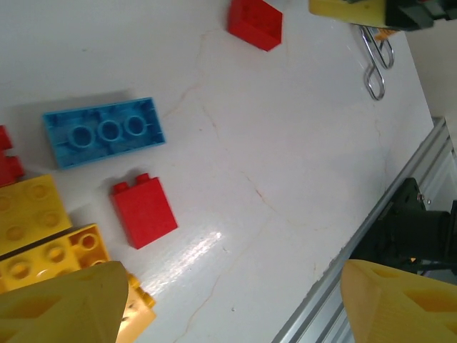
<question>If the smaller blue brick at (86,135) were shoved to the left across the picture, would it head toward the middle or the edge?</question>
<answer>the edge</answer>
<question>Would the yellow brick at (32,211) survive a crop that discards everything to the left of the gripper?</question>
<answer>no</answer>
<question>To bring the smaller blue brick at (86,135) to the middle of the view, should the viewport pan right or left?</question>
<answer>left</answer>
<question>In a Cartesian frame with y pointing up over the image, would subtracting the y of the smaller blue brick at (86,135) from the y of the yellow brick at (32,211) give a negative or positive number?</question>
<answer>negative</answer>
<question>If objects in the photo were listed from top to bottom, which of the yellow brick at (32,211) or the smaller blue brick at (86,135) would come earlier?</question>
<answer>the smaller blue brick</answer>
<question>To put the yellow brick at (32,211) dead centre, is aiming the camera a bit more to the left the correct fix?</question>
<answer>yes</answer>
